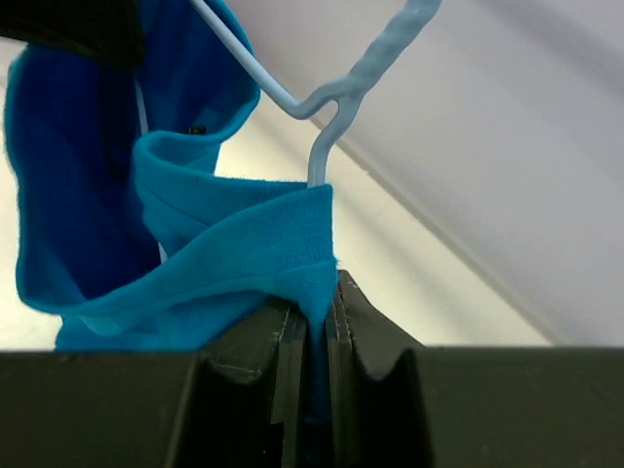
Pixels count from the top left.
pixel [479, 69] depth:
540 millimeters
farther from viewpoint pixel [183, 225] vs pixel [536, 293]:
Pixel [536, 293]
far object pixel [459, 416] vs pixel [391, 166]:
Pixel [391, 166]
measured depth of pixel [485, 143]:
579 millimeters
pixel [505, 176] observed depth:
583 millimeters
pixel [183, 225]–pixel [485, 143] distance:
520 millimeters
